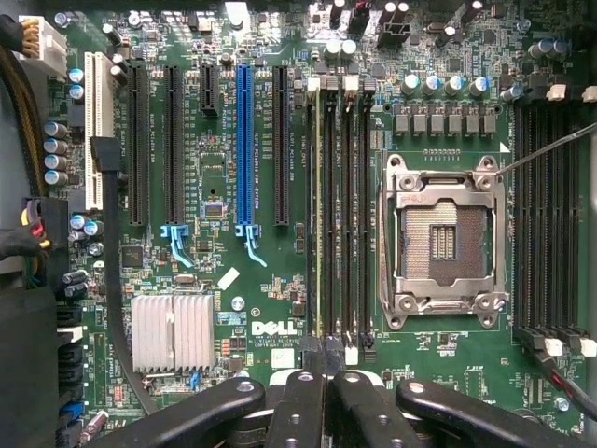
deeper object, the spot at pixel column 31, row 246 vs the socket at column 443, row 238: the socket at column 443, row 238
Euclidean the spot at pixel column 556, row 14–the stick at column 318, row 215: 18.9 centimetres
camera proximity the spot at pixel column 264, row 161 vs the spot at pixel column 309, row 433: the spot at pixel column 309, row 433
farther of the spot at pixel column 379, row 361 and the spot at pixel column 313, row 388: the spot at pixel column 379, row 361
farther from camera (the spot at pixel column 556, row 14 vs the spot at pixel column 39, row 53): the spot at pixel column 556, row 14
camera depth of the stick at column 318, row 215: 21.3 centimetres
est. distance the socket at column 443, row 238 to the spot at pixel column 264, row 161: 11.5 centimetres
